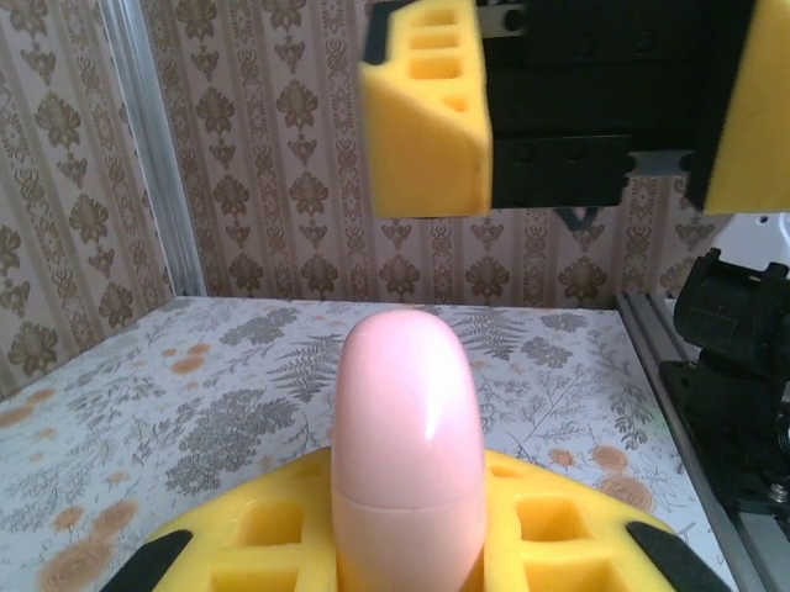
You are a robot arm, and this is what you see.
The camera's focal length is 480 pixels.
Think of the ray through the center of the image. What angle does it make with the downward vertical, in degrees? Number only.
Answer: 68
